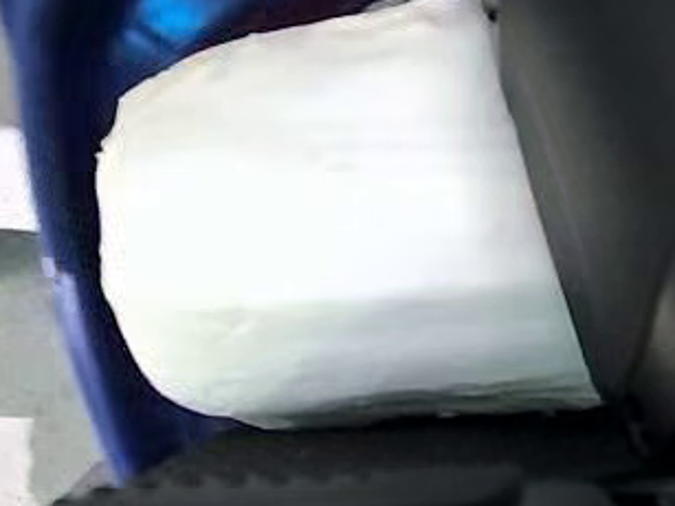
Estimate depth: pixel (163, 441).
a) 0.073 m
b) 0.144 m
b)

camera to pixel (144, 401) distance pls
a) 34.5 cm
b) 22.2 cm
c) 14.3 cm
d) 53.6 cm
c)

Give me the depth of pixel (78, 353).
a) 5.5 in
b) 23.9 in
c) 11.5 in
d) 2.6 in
a)

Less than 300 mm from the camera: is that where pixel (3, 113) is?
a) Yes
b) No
b)

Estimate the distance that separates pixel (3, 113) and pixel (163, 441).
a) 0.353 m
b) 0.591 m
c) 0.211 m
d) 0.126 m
a)

